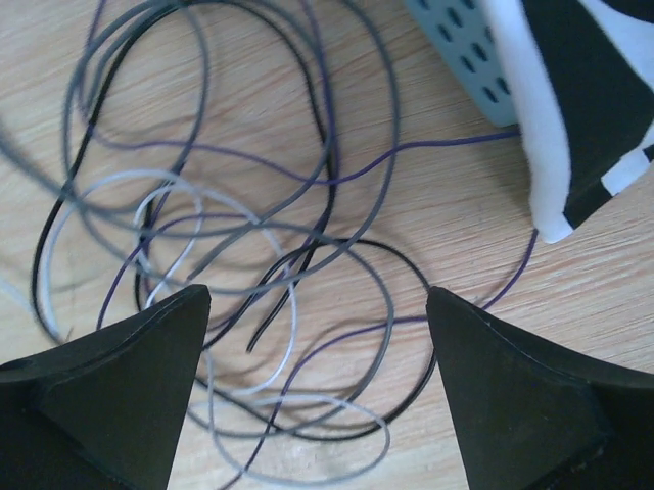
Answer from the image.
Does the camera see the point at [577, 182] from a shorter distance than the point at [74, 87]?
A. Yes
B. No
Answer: A.
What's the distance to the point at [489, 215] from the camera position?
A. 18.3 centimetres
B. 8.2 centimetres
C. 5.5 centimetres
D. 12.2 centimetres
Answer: A.
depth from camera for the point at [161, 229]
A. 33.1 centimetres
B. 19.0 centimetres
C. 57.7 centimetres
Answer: B.
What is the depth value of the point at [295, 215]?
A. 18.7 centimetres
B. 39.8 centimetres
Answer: A.
